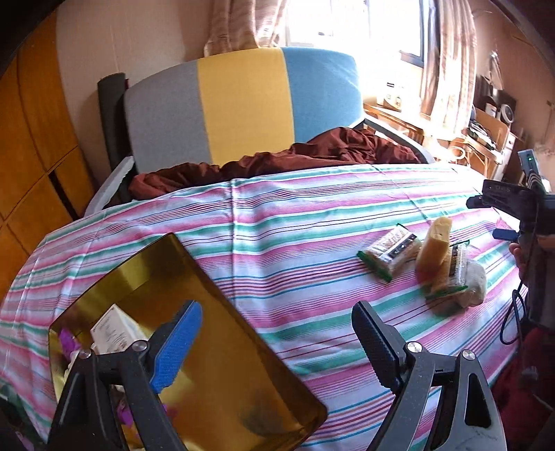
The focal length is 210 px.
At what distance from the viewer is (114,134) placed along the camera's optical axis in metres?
0.73

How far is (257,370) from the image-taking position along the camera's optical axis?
0.19 metres

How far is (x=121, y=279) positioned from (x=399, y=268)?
1.281 ft

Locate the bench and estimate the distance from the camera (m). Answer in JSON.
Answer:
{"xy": [277, 215], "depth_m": 0.348}

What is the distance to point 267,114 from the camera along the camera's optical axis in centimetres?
80.0

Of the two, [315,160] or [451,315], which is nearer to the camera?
[451,315]

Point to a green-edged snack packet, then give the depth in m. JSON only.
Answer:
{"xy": [388, 250], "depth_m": 0.263}

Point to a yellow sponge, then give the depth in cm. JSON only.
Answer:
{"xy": [433, 246], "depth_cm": 22.4}

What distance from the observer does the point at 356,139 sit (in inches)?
23.96

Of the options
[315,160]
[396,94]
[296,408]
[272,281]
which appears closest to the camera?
[296,408]

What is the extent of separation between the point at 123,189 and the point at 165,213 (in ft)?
2.10

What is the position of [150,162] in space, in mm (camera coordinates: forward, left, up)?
(816, 583, 370)

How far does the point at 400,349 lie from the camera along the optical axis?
0.07 meters

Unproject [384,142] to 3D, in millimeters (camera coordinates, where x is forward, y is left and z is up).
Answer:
(648, -400, 369)

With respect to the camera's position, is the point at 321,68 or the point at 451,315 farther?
the point at 321,68

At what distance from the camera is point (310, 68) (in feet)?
2.32

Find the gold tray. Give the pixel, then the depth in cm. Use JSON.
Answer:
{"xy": [194, 277], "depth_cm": 27.2}

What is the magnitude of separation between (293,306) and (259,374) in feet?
0.28

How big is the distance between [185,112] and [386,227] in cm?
88.2

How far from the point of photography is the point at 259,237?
1.079 feet

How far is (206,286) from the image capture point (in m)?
0.26

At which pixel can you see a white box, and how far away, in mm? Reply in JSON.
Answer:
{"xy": [113, 329], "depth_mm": 168}
